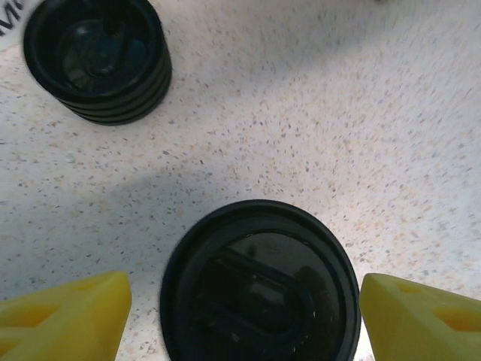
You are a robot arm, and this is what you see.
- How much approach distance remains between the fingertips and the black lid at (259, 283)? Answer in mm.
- approximately 18 mm
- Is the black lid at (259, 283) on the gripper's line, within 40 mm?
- yes
